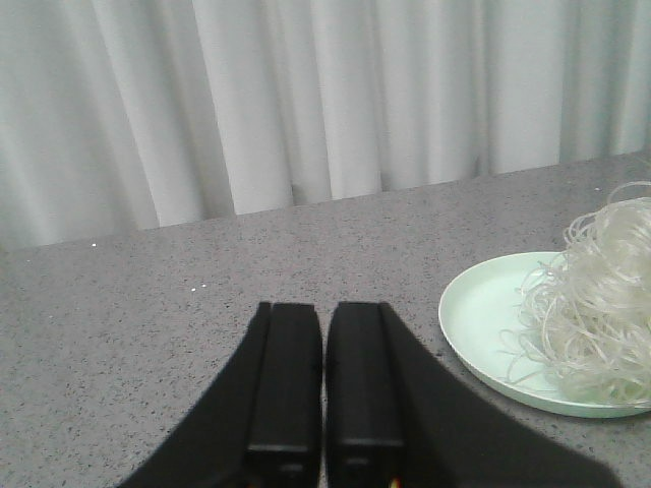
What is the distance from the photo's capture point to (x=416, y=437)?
2.81 inches

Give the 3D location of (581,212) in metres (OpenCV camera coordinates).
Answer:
(0.284, -0.009, 0.560)

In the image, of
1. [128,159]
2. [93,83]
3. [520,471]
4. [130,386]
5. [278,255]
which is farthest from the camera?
[128,159]

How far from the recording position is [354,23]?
0.611m

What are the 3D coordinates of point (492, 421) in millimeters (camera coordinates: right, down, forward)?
(23, 28, 70)

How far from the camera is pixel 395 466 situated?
0.251 ft

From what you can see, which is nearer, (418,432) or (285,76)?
(418,432)

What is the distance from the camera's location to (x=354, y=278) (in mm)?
503

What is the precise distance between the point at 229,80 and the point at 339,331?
0.563 meters

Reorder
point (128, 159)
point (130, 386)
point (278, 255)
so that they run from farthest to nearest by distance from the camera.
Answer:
point (128, 159) → point (278, 255) → point (130, 386)

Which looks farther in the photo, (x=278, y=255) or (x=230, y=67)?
(x=230, y=67)

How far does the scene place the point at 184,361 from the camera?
42.6 cm

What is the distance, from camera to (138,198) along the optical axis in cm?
72.9

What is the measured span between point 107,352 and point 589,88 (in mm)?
678

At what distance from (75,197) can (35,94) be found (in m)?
0.146

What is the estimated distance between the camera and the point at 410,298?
18.08 inches

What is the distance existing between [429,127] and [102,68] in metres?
0.436

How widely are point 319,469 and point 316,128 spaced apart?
0.635 meters

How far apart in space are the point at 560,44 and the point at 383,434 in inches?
26.36

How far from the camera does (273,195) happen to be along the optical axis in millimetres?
694

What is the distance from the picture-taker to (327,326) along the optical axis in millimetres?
432

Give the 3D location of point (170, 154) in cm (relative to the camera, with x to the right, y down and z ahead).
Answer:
(-20.7, -8.9, 66.3)

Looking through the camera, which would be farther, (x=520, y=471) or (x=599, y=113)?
(x=599, y=113)
